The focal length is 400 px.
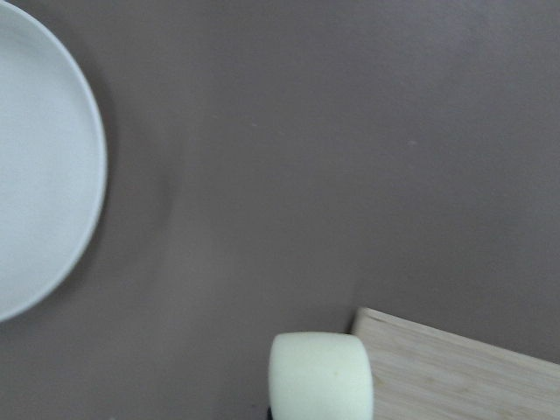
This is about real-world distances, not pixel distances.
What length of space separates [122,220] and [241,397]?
135 millimetres

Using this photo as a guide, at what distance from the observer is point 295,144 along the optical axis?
0.248m

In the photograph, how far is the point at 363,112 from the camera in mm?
243

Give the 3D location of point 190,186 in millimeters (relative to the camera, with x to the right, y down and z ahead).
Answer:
(-57, -14, 254)

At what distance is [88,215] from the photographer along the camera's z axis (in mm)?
253

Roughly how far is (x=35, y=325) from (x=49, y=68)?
0.167m

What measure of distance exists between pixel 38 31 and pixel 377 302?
25.9cm

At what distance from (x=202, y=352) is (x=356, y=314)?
0.099m

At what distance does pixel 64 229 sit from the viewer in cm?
25.7

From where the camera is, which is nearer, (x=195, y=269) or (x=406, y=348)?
(x=406, y=348)

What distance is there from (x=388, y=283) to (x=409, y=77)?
0.124 metres

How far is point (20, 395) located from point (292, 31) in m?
0.294

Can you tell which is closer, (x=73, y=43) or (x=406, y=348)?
(x=406, y=348)

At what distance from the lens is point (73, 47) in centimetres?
26.1

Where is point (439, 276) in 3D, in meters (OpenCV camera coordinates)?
(0.094, 0.040, 0.240)

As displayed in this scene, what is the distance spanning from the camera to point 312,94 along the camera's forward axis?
0.246m

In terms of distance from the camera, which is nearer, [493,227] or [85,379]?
[493,227]

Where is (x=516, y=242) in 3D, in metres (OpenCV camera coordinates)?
(0.137, 0.020, 0.236)

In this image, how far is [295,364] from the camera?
0.417ft

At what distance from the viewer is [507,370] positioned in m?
0.220

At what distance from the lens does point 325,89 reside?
0.805ft
